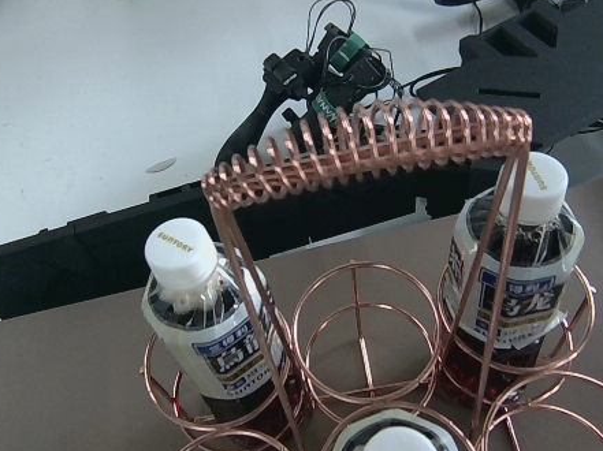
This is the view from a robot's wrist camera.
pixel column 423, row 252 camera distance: 51.7 centimeters
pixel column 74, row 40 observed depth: 88.4 centimeters
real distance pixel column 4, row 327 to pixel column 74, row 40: 49.3 centimeters
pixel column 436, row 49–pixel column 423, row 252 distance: 37.0 centimeters
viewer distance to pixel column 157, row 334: 31.6 centimeters
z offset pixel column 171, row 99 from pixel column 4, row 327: 26.8 centimeters
